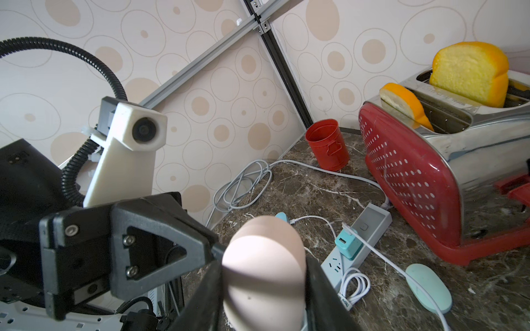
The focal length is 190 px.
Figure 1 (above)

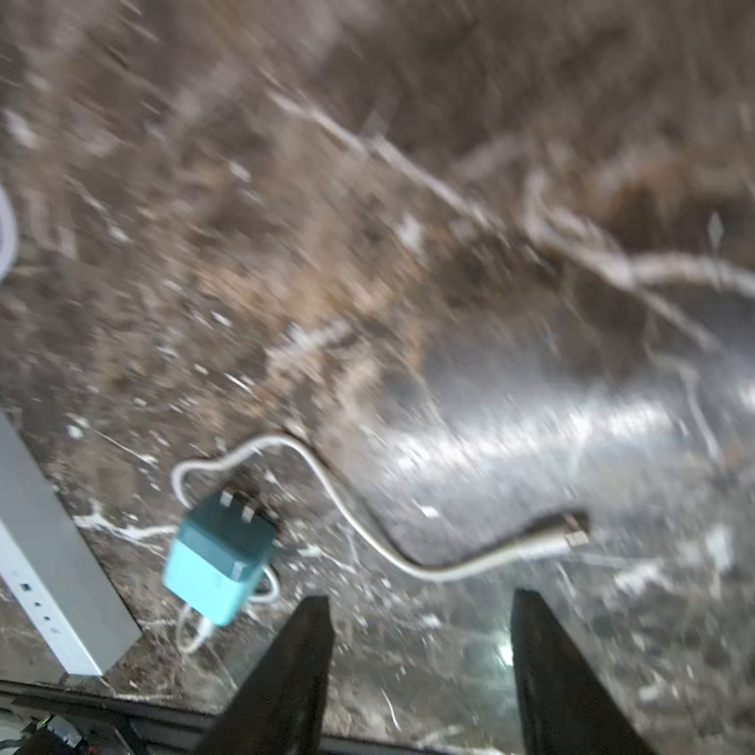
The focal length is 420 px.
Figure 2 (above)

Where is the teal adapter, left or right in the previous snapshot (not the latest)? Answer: Right.
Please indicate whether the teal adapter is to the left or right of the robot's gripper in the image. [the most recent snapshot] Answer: Left.
